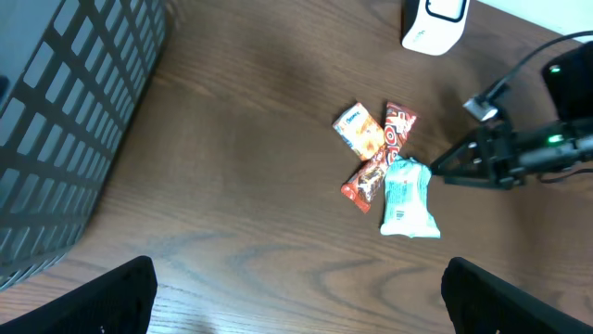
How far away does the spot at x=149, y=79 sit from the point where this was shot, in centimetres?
Roughly 41.5 centimetres.
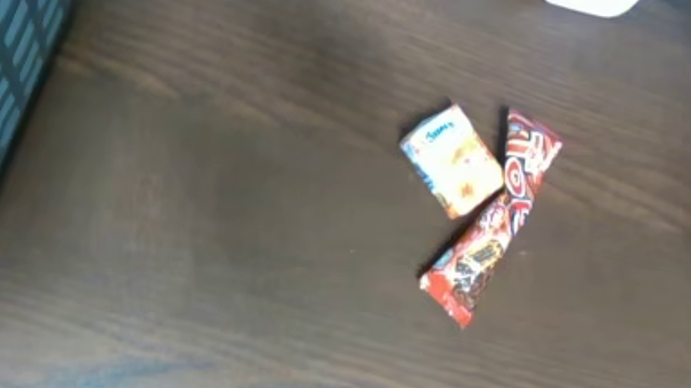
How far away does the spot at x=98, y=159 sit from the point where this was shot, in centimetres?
Roughly 41.1 centimetres.
